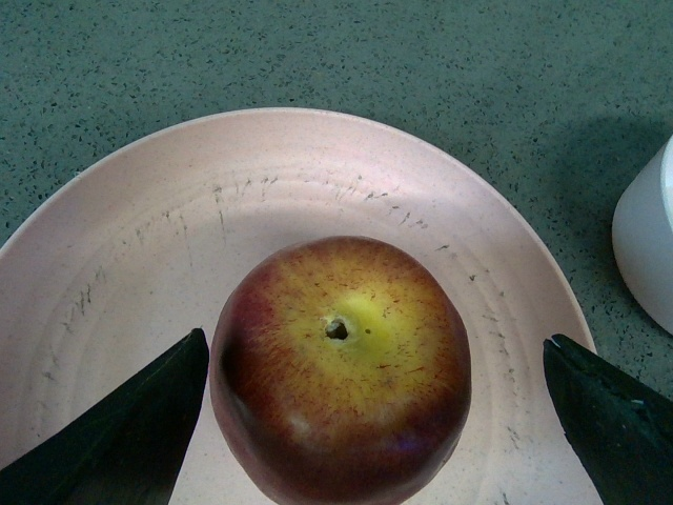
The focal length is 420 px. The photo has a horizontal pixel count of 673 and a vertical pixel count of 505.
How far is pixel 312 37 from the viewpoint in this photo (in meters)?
0.236

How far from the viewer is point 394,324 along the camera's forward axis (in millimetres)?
102

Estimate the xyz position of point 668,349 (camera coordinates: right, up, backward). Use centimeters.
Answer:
(14.8, -4.1, -18.5)

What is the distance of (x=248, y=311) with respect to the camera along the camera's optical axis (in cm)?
10.4

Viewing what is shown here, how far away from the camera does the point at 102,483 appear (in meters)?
0.063

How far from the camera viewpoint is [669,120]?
23.9 centimetres

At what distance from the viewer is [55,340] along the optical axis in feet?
0.511

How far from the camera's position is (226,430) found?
10.6 centimetres

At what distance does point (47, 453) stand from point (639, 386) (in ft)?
0.337

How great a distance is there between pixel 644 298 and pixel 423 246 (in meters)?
0.099

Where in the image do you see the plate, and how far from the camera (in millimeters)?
(137,242), 174 millimeters

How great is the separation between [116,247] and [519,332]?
0.169m

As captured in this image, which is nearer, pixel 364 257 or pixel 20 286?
pixel 364 257

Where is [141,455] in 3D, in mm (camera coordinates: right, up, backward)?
(-34, -35, -73)

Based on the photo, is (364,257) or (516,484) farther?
(516,484)

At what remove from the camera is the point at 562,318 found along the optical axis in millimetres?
162

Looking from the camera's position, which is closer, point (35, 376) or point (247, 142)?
point (35, 376)

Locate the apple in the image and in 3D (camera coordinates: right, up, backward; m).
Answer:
(342, 410), at (0.001, -0.033, -0.092)

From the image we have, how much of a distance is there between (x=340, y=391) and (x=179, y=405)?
0.034m
